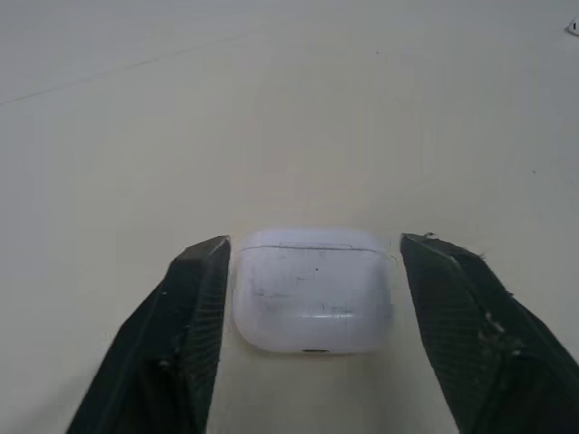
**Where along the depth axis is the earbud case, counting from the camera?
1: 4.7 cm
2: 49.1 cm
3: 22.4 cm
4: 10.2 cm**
4

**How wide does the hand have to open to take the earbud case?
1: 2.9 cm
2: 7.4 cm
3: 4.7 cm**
3

